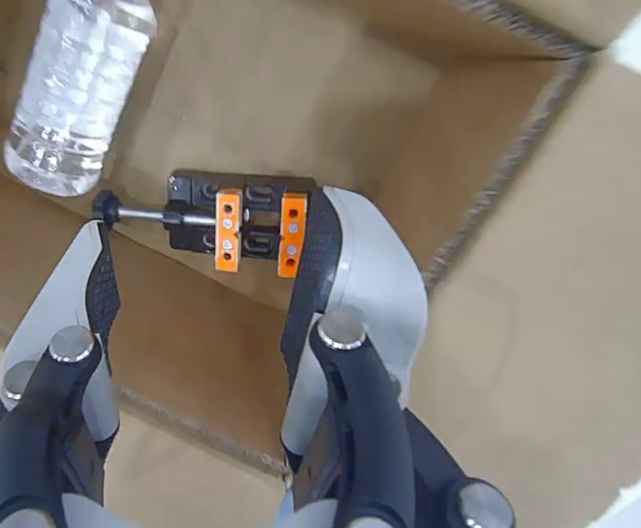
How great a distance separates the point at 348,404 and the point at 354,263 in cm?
3.0

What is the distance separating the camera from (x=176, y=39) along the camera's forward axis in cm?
30.4

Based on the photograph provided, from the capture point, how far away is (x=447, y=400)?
230mm

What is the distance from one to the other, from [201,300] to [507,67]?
234 mm

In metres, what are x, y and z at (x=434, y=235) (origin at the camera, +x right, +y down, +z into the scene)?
(0.049, -0.012, 0.223)

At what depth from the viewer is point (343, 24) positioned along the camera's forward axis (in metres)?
0.31

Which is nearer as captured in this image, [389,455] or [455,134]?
[389,455]

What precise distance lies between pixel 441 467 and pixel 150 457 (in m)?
0.20

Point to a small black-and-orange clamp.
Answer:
(240, 230)

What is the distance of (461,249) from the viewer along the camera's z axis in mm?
204

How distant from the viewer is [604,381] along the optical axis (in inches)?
8.62

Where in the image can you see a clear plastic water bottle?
(84, 74)

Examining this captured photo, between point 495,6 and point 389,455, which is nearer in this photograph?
point 389,455

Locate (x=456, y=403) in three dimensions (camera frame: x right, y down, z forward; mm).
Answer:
(56, 60, 230)

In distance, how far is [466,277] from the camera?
0.21 meters

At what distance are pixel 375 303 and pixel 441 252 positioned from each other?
0.363 feet

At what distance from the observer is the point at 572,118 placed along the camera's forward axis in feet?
0.59

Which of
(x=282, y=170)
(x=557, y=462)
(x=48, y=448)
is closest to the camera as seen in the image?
(x=48, y=448)

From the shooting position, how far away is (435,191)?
0.24 meters
